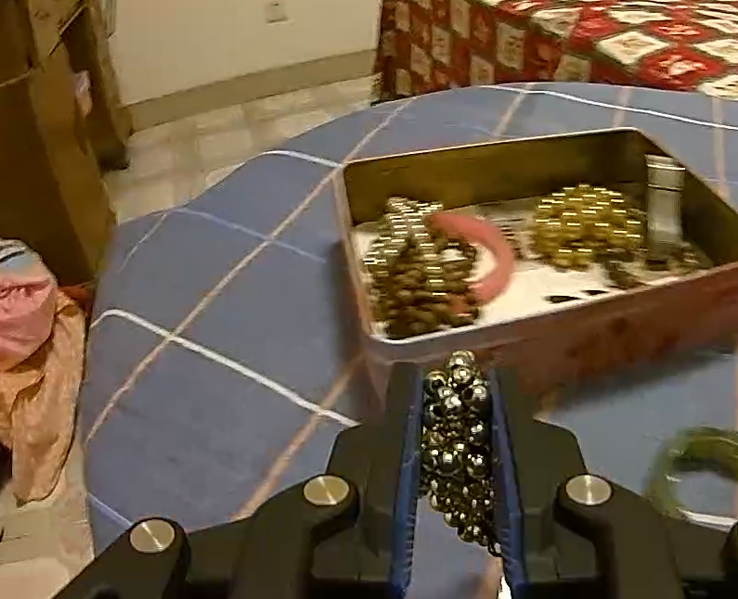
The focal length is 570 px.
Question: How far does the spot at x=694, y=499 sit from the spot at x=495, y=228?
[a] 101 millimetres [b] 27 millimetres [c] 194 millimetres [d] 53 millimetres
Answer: c

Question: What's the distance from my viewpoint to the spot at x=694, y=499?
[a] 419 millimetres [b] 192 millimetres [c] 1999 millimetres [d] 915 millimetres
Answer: b

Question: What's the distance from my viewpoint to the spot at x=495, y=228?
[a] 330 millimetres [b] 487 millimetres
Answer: a

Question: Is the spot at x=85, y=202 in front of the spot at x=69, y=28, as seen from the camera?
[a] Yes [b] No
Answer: a

